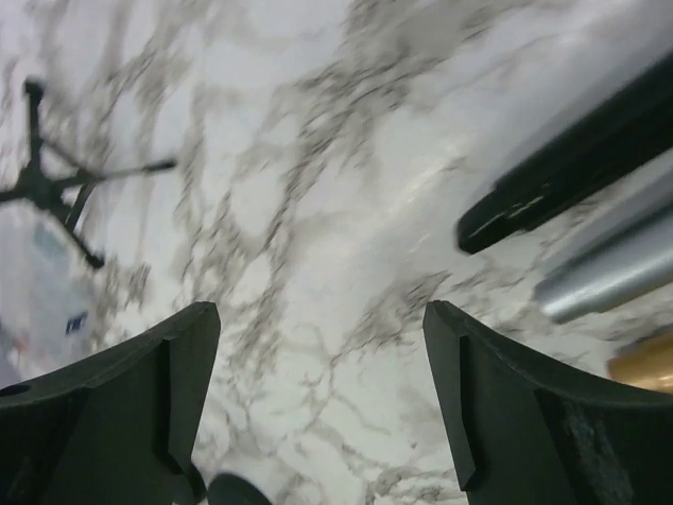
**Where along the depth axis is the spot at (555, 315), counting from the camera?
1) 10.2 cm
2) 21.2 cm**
2

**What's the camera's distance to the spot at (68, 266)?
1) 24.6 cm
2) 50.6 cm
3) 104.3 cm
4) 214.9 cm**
2

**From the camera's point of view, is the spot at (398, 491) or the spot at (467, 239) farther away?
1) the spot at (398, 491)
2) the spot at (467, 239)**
1

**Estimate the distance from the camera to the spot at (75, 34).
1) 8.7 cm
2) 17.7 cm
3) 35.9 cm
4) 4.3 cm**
3

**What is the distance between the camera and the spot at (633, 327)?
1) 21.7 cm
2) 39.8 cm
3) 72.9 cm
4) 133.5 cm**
1

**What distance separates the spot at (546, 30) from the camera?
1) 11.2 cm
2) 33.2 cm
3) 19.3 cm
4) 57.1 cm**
3

